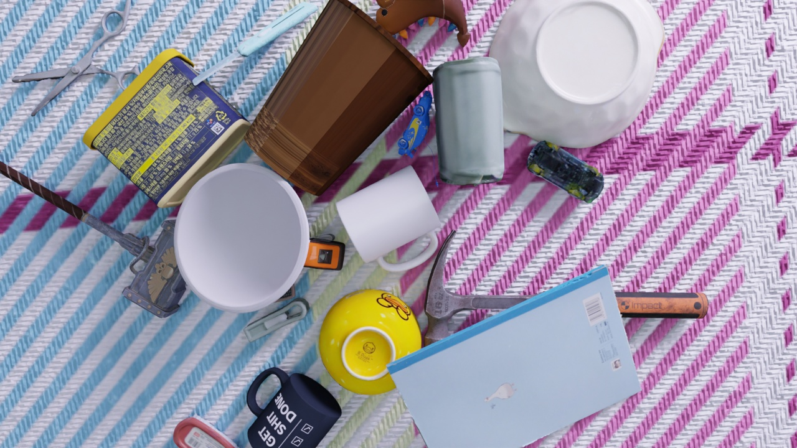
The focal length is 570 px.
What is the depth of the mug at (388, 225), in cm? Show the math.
Edges: (373, 183), (416, 267)
Real size ≈ 10.3 cm
Size in the image = √((416 - 373)² + (267 - 183)²) = 94 px
Distance = focal length × real size / size in the image = 570 × 10.3 / 94 = 62.5 cm
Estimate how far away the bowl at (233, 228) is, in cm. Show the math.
Edges: (241, 163), (241, 312)
Real size ≈ 15.3 cm
Size in the image = 312 - 163 = 149 px
Distance = focal length × real size / size in the image = 570 × 15.3 / 149 = 58.5 cm
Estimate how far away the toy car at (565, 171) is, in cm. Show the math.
Edges: (530, 151), (601, 191)
Real size ≈ 9.2 cm
Size in the image = √((601 - 530)² + (191 - 151)²) = 81 px
Distance = focal length × real size / size in the image = 570 × 9.2 / 81 = 64.7 cm
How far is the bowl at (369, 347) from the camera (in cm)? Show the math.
Edges: (369, 289), (369, 394)
Real size ≈ 11.6 cm
Size in the image = 394 - 289 = 105 px
Distance = focal length × real size / size in the image = 570 × 11.6 / 105 = 63.0 cm
